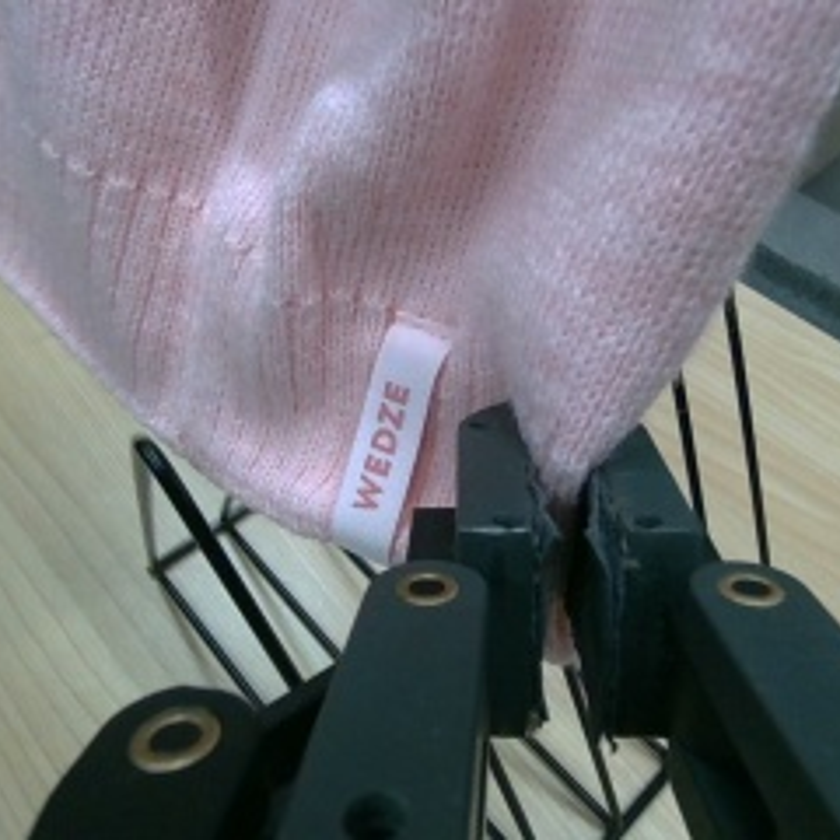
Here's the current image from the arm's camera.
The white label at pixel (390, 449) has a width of 1.1 centimeters.
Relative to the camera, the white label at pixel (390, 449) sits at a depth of 13.3 centimeters.
